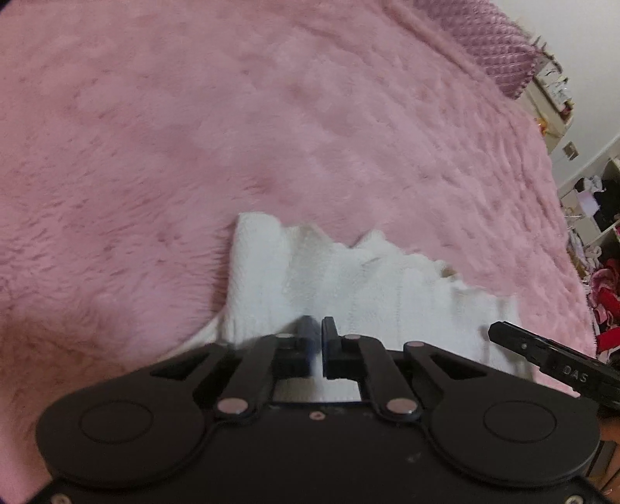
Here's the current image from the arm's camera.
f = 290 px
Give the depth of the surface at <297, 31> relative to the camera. 43.2 centimetres.
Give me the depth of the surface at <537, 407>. 5.2 centimetres.
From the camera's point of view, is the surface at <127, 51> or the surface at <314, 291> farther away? The surface at <127, 51>.
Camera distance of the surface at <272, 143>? 21.7 centimetres.
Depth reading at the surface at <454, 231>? 30.9 centimetres.
